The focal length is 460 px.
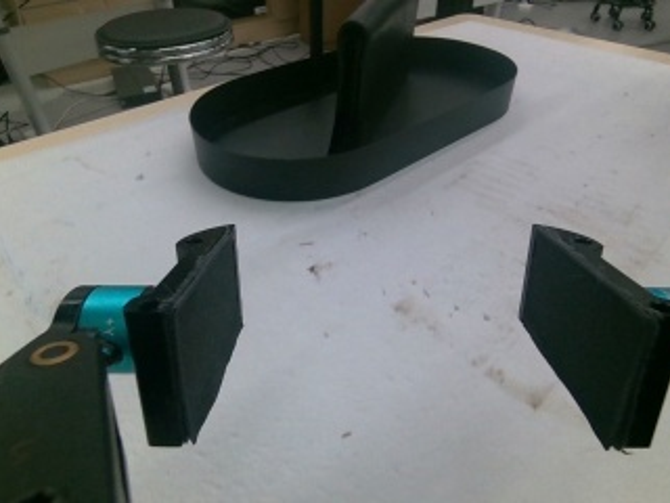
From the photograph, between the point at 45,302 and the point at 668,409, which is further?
the point at 45,302

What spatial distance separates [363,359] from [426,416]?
35mm

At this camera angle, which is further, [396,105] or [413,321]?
[396,105]

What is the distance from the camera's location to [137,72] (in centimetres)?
206.0

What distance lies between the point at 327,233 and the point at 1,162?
0.845ft

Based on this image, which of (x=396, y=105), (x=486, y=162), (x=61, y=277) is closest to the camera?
(x=61, y=277)

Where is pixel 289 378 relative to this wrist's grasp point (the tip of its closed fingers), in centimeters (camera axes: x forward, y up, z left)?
(7.5, -4.5, 3.0)

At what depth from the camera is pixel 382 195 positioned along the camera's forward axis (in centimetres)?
29.0

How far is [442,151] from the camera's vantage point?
1.093 feet

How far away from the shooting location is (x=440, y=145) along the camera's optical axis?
333 mm

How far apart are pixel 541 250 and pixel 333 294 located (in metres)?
0.132

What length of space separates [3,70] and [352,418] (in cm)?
243.0

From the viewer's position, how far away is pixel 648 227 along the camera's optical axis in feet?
0.858

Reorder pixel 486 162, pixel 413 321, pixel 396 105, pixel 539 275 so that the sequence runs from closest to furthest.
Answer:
pixel 539 275
pixel 413 321
pixel 486 162
pixel 396 105

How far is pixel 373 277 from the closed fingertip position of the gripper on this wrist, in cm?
12.0

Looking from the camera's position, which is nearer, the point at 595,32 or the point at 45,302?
the point at 45,302

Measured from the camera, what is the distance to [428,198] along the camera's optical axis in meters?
0.288

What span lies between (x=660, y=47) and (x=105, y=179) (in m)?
3.196

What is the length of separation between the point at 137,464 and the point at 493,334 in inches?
6.03

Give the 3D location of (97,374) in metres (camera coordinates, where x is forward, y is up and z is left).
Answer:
(0.061, -0.017, 0.032)

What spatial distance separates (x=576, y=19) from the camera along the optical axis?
2.949 m

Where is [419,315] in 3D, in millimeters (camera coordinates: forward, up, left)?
(214, -30, -40)

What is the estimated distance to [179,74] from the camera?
1.147m

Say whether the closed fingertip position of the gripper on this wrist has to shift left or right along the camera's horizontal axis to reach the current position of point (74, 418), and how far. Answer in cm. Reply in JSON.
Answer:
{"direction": "left", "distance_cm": 4.2}

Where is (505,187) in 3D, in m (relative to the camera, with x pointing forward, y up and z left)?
(0.296, 0.042, -0.112)

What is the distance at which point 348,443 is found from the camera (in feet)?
0.548

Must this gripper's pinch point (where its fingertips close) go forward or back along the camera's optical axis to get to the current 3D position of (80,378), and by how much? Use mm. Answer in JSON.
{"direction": "back", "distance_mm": 53}
